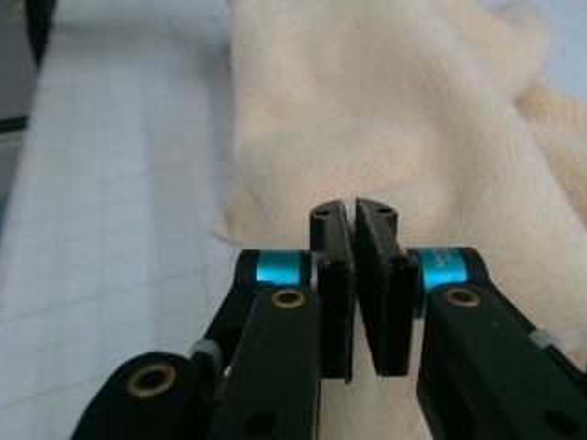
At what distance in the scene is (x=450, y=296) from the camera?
68mm

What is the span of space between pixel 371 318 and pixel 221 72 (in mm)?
275

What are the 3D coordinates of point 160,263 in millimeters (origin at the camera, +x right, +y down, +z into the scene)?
(-65, 21, 199)

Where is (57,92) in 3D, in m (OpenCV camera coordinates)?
(-0.177, -0.096, 0.304)

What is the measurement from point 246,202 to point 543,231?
0.470ft

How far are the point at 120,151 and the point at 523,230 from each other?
9.07 inches

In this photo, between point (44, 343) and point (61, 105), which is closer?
point (44, 343)

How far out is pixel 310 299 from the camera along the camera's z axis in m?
0.07

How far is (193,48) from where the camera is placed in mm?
341

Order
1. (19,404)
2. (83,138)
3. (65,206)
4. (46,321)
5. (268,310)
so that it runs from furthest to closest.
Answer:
1. (83,138)
2. (65,206)
3. (46,321)
4. (19,404)
5. (268,310)

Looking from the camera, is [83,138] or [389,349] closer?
[389,349]

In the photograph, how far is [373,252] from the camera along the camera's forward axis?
8.7 centimetres

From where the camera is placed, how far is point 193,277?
0.633 ft

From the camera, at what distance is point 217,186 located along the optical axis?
232 millimetres

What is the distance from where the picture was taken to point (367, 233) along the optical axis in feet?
0.31

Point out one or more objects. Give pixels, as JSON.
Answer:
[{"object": "towel", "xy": [397, 118]}]

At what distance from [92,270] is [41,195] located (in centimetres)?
7.1

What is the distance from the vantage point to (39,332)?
178 mm
